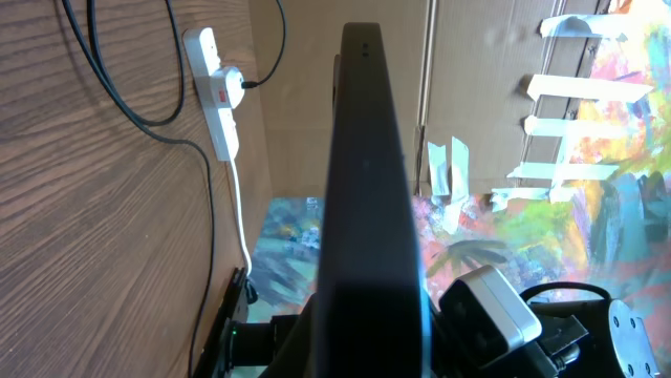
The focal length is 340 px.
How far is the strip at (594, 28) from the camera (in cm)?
86.7
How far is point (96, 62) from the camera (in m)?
0.286
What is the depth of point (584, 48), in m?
0.868
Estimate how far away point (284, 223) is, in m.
1.123
